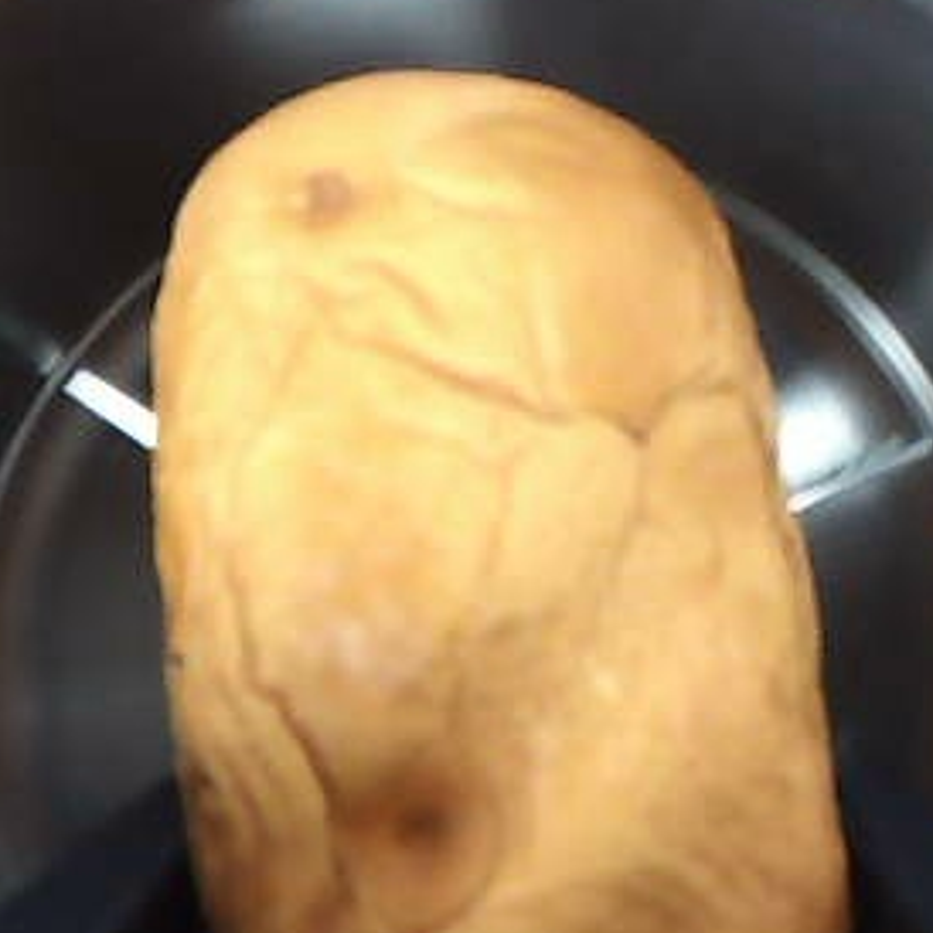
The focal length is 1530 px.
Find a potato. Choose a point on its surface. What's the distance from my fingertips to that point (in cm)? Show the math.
Where the fingertips would meet: pixel (526, 802), depth ~ 12.3 cm
Potato: pixel (498, 709), depth ~ 9.7 cm
Forward = object depth - fingertip depth = 9.7 - 12.3 = -2.6 cm
Right of the fingertips ~ -0.2 cm
Down from the fingertips ~ -1.2 cm
Straight-line distance = sqrt(forward**2 + right**2 + down**2) = sqrt((-2.6)**2 + (-0.2)**2 + (-1.2)**2) = 2.9 cm
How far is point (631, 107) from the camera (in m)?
0.143
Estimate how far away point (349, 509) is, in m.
0.099
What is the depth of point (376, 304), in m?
0.104
